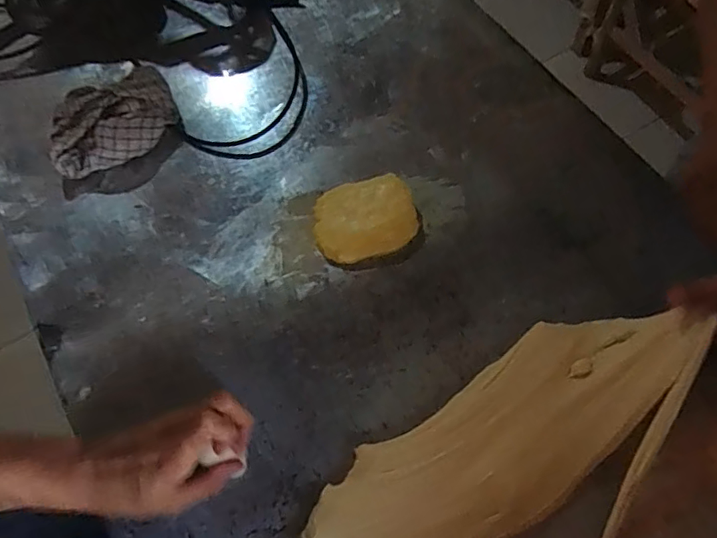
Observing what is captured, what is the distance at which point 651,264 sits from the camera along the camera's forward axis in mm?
511

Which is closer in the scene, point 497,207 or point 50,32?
point 497,207

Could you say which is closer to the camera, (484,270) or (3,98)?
(484,270)

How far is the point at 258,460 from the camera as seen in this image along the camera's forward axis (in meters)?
0.467

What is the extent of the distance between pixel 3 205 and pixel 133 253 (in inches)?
6.79

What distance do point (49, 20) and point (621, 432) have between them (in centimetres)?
88.2

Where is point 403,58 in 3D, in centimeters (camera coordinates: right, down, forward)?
(5.9, -27.0, 67.4)

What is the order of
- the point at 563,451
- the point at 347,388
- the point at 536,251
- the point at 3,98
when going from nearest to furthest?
the point at 563,451 < the point at 347,388 < the point at 536,251 < the point at 3,98

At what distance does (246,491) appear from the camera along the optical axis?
0.458 metres

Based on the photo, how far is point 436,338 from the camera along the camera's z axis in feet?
1.645

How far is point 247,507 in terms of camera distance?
1.487 feet

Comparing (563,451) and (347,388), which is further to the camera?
(347,388)

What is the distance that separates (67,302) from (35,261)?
0.213ft

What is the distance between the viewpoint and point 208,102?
0.692m

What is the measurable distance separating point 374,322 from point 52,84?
0.551 metres

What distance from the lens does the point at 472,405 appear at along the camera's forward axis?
45.7 cm

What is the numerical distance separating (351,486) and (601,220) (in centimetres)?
36.0

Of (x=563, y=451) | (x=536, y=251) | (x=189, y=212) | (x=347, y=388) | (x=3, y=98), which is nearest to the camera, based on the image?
(x=563, y=451)

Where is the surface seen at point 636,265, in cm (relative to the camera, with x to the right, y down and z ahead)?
(27.6, -0.4, 51.6)

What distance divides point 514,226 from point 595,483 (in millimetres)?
254

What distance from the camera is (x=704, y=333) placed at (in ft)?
1.386

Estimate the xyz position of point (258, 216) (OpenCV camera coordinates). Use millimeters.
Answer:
(-108, -58, 582)

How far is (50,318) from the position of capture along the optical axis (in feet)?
1.780
